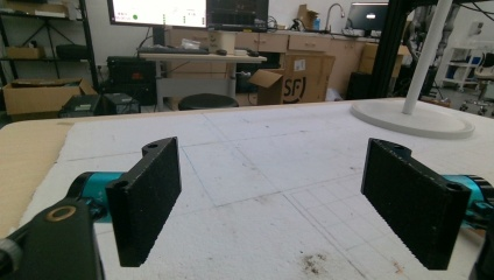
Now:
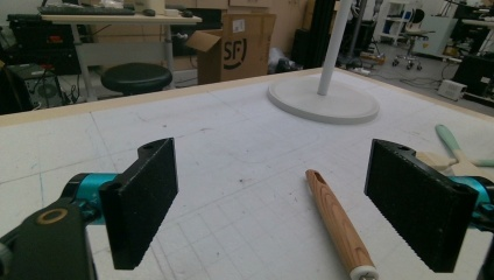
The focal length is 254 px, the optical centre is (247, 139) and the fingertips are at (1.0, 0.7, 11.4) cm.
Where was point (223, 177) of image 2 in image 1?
[334, 164]
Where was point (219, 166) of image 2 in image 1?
[327, 156]
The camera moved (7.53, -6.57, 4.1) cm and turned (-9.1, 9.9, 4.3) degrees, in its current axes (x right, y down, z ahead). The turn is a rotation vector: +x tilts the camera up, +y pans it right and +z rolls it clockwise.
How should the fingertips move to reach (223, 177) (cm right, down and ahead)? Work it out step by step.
Same point in image 1: (334, 164)
Lens distortion: small
With the camera's turn undone = (334, 164) rotated by (9.1, -9.9, -4.3) degrees = (287, 119)
Disparity in x = 287 - 223 = 64 px
Pixels from centre = 287 - 247 = 40 px
Depth = (focal length * move right - pixels from centre * move ahead) / disparity = (254 * 7.53 - 40 * 4.1) / 64 = (1912.62 - 164) / 64 = 1748.62 / 64 = 27.3 cm
Right of the camera = (x - centre x) * depth / focal length = (223 - 247) * 27.3 / 254 = -2.6 cm
Down from the camera = (y - centre y) * depth / focal length = (177 - 139) * 27.3 / 254 = 4.1 cm
Offset = (right, down, depth) - fingertips = (-2.6, 4.1, 27.3) - (1.0, 0.7, 11.4) = (-3.6, 3.4, 15.9) cm
Between the fingers? no
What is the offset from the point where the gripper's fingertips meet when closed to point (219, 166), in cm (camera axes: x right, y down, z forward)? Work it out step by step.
Same point in image 1: (327, 156)
Lens distortion: small
With the camera's turn undone = (327, 156) rotated by (9.1, -9.9, -4.3) degrees = (280, 111)
Disparity in x = 280 - 219 = 61 px
Pixels from centre = 280 - 247 = 33 px
Depth = (focal length * move right - pixels from centre * move ahead) / disparity = (254 * 7.53 - 33 * 4.1) / 61 = (1912.62 - 135.3) / 61 = 1777.32 / 61 = 29.1 cm
Right of the camera = (x - centre x) * depth / focal length = (219 - 247) * 29.1 / 254 = -3.2 cm
Down from the camera = (y - centre y) * depth / focal length = (166 - 139) * 29.1 / 254 = 3.1 cm
Offset = (right, down, depth) - fingertips = (-3.2, 3.1, 29.1) - (1.0, 0.7, 11.4) = (-4.2, 2.4, 17.7) cm
Between the fingers? no
